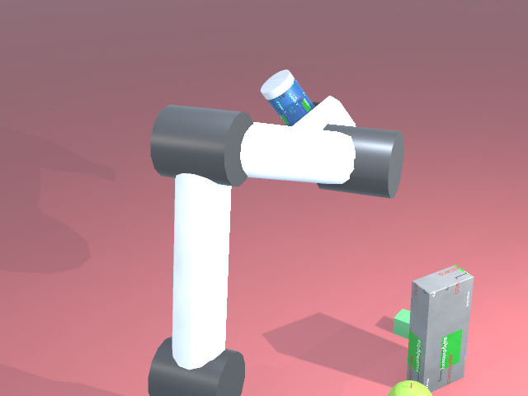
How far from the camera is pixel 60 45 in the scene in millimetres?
3245

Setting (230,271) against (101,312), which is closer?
(101,312)

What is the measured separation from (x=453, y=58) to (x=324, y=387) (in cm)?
194.5

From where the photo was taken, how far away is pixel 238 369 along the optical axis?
39.92 inches

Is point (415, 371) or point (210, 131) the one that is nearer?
point (210, 131)

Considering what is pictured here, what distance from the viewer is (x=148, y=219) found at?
5.552 feet

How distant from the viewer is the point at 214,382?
3.139 ft

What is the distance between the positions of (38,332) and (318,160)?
677 mm

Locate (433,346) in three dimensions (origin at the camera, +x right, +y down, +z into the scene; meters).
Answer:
(0.259, 0.226, 1.079)

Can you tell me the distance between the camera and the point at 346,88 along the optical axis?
98.27 inches

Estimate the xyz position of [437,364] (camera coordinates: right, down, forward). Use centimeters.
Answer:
(27.1, 25.9, 110.2)

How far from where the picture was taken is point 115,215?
171.6cm

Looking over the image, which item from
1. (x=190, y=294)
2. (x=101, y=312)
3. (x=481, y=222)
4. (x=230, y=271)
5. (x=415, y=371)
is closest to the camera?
(x=190, y=294)

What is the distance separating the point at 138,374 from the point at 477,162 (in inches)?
44.14

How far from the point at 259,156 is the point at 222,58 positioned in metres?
2.073

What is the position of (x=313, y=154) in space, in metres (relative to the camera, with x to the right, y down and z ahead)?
(0.067, -0.059, 0.959)

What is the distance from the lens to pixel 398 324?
1.244m

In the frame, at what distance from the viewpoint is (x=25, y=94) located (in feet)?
8.577

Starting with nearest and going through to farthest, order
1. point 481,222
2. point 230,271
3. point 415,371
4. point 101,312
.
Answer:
point 415,371 → point 101,312 → point 230,271 → point 481,222

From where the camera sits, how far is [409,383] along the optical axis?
3.454 feet

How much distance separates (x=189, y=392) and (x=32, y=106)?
1.783m

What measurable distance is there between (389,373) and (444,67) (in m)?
1.758

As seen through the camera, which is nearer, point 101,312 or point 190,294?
point 190,294
